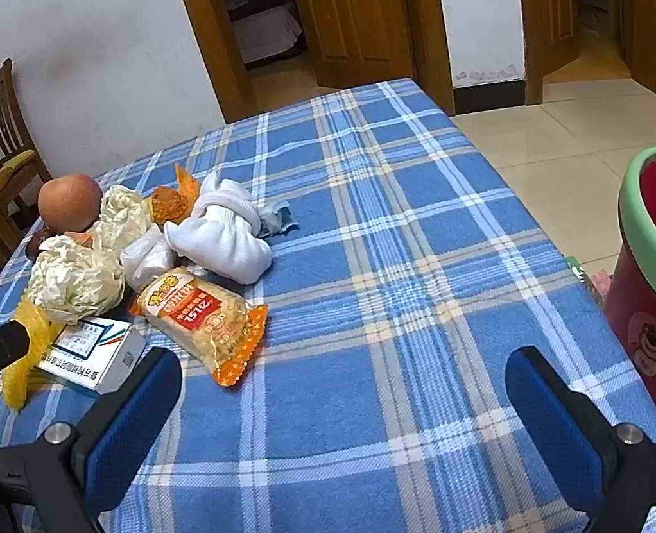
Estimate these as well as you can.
- depth check: the orange snack packet seen at 203,322 vs pixel 137,95, which is farther
Answer in a sentence.
- I'd go with pixel 137,95.
- How much distance separates the camera from pixel 533,124? Tell me briefly.
- 1.4 m.
- depth of pixel 369,18
Tell me briefly.
- Roughly 1.6 m from the viewpoint.
- how far the orange snack packet seen at 203,322 from pixel 533,124
Tell me briefly.
- Around 1.6 m.
- what is the distance from camera to pixel 629,142 minus the distance to pixel 443,457
Answer in a sentence.
- That's about 1.0 m.
